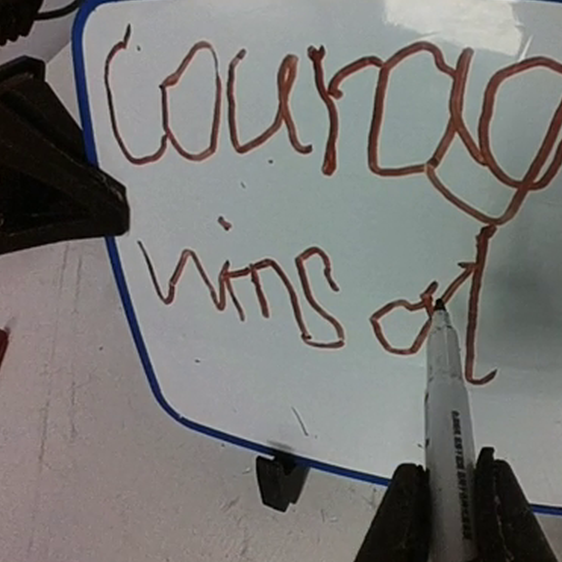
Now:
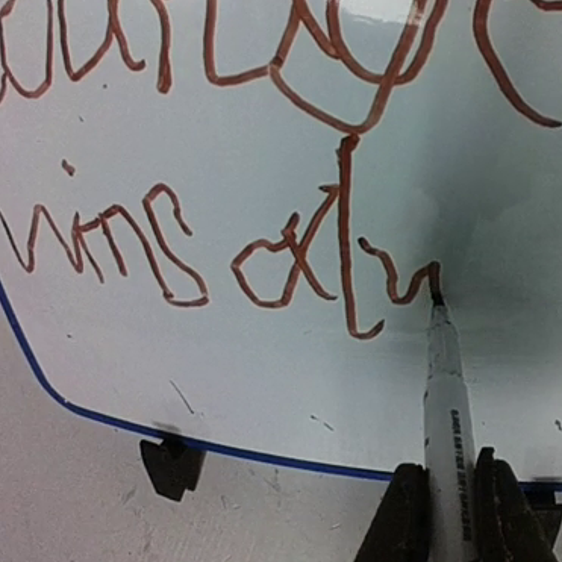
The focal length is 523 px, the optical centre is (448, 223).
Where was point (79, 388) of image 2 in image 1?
[197, 406]
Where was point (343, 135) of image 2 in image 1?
[483, 225]
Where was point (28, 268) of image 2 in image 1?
[165, 301]
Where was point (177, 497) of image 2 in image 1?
[283, 508]
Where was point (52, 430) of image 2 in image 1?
[157, 440]
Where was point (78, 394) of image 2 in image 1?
[194, 411]
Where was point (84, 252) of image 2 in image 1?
[228, 293]
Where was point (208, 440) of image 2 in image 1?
[317, 459]
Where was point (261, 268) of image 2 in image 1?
[397, 323]
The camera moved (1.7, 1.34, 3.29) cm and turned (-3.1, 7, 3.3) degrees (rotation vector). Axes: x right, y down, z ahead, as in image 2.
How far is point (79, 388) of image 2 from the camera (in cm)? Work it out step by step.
Match in image 1: (197, 406)
Lens distortion: too large to triangulate
Depth ≈ 18.4 cm
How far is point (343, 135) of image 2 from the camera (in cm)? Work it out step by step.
Match in image 1: (483, 225)
Lens distortion: small
With the camera's turn undone = (483, 225) rotated by (3.1, -7, -3.3) degrees = (418, 196)
Parallax in x = 418 - 343 = 75 px
Pixels from centre = 418 - 448 = -30 px
Depth = (focal length × move right - pixels from centre × move ahead) / parallax = (523 × 1.7 - (-30) × 3.29) / 75 = (889.1 - (-98.7)) / 75 = 987.8 / 75 = 13.2 cm
